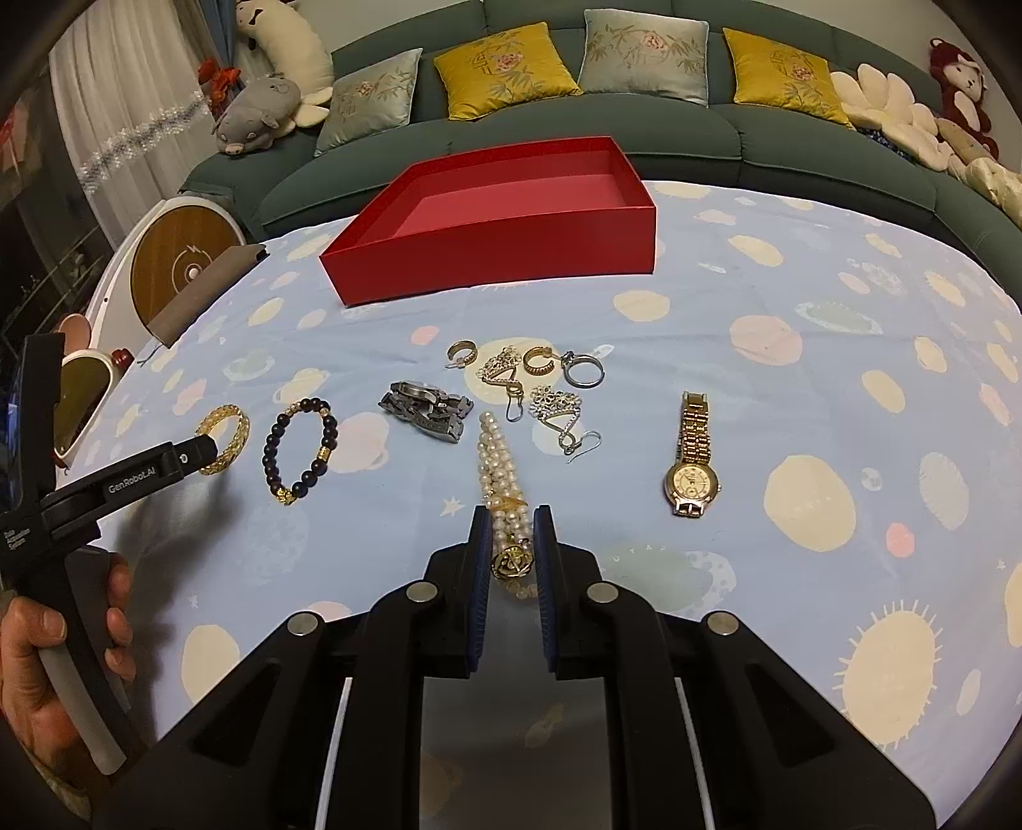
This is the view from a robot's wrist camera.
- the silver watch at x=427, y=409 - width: 0.022 m.
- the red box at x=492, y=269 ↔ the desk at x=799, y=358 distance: 0.202 m.
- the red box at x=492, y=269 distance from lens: 0.254 m.
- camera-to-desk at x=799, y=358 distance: 0.176 m.
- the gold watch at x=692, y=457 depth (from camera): 0.149 m.
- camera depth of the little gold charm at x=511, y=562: 0.116 m.
